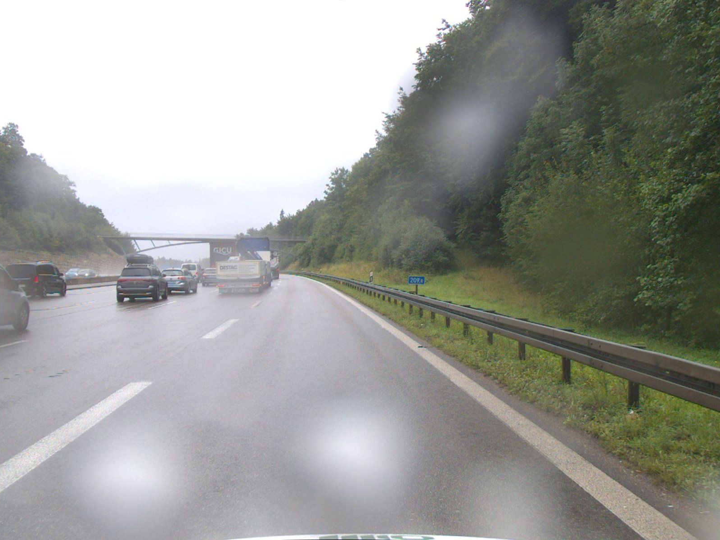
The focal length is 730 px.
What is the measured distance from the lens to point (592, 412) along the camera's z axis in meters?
7.52

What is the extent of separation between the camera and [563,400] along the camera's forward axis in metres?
8.09

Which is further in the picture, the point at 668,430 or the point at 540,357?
the point at 540,357

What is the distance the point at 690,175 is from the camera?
53.9 feet

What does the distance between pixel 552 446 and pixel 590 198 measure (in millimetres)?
14044

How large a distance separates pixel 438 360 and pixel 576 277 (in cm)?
1102

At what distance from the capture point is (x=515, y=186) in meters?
46.0

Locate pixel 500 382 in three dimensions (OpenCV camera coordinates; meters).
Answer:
(1.88, 1.44, 9.83)

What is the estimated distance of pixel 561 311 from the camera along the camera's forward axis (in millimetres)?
24885

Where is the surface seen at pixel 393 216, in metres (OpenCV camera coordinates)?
(3.22, -4.93, 70.19)

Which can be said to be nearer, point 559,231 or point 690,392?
point 690,392

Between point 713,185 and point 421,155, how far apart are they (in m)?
58.2

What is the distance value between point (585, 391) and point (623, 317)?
1426 centimetres

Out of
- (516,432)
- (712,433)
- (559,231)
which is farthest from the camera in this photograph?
(559,231)

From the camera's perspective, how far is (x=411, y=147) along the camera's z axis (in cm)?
7074

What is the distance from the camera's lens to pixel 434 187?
70076mm

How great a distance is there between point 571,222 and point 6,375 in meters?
18.9

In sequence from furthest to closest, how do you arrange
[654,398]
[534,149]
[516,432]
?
[534,149] → [654,398] → [516,432]

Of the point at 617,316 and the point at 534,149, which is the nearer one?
the point at 617,316

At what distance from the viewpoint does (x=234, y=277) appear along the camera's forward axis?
4216 centimetres

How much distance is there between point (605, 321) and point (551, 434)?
46.3ft

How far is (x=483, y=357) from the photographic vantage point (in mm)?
11259

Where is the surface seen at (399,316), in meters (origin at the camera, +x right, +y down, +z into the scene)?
(1.18, 1.33, 21.87)
